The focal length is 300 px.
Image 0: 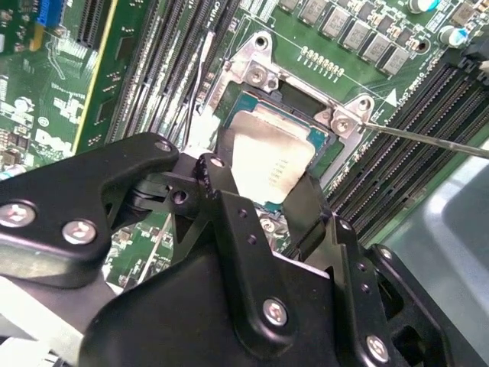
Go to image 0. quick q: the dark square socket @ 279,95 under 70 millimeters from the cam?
No
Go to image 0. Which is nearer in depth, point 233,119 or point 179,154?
Between point 233,119 and point 179,154, the one more in the foreground is point 179,154.
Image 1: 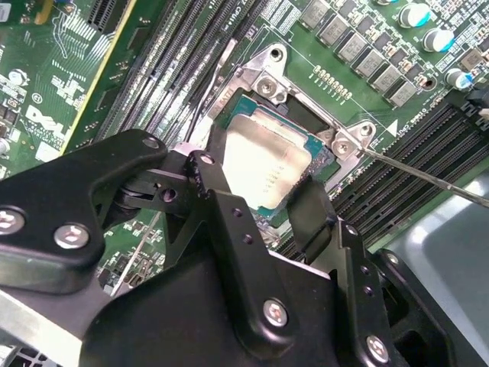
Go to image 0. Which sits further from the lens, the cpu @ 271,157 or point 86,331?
Of the two, point 86,331 and the cpu @ 271,157, the farther is the cpu @ 271,157.
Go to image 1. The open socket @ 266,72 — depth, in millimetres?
In camera coordinates, the open socket @ 266,72 has a depth of 134 millimeters.
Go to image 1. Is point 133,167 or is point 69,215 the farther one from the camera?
Looking at point 133,167 and point 69,215, the one further back is point 133,167.
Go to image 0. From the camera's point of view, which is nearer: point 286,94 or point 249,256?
When point 286,94 and point 249,256 are compared by distance to the camera, the closer is point 249,256.
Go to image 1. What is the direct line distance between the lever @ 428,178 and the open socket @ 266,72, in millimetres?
A string stretched from the lever @ 428,178 to the open socket @ 266,72 would measure 78 millimeters.
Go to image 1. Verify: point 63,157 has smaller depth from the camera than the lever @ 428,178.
Yes
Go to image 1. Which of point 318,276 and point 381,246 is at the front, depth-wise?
Checking point 318,276 against point 381,246, the one with less depth is point 318,276.
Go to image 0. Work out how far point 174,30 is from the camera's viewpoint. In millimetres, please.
The z-distance from the camera to point 174,30 is 133 millimeters.
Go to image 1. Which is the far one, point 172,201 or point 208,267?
Comparing how far point 172,201 and point 208,267 are from the camera, the farther is point 172,201.
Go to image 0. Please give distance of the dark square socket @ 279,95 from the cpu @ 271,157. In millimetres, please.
The distance from the dark square socket @ 279,95 to the cpu @ 271,157 is 30 millimeters.
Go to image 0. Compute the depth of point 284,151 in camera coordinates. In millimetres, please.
From the lens, point 284,151 is about 149 millimeters away.
